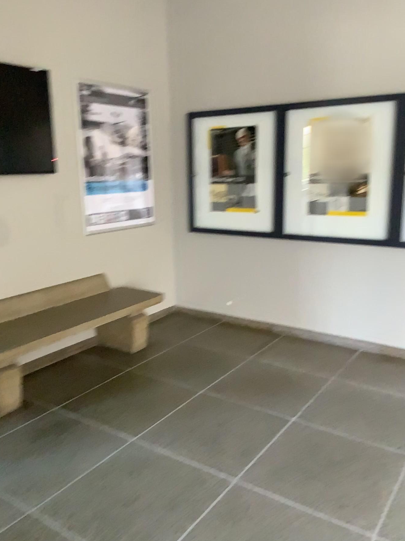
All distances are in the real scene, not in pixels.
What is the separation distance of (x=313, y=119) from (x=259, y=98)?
1.80 feet

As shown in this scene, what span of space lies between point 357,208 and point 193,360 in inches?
70.3

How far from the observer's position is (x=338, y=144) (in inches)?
152

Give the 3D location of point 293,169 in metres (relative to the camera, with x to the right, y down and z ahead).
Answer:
(0.77, -0.86, 4.12)

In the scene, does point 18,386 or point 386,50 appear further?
point 386,50

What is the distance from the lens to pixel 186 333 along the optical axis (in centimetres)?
443

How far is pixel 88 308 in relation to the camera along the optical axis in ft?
12.2

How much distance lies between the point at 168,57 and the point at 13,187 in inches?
84.1

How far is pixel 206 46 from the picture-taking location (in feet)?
14.4

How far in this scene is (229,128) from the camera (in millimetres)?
4404

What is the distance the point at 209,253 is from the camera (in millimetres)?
4822

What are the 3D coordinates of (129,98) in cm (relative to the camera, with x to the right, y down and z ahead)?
(-64, -150, 424)

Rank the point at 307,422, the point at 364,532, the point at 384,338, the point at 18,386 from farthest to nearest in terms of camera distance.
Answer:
1. the point at 384,338
2. the point at 18,386
3. the point at 307,422
4. the point at 364,532

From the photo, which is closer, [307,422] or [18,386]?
[307,422]

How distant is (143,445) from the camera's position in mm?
2692

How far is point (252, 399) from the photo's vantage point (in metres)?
3.16

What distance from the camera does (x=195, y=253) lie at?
193 inches

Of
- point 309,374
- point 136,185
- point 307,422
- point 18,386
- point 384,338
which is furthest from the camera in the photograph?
point 136,185

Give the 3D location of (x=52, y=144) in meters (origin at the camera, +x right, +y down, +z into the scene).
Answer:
(-1.13, -0.95, 3.65)

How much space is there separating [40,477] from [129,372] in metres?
1.25

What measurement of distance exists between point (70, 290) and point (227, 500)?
2198 mm

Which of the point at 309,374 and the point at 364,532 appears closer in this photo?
the point at 364,532

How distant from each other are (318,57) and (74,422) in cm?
322
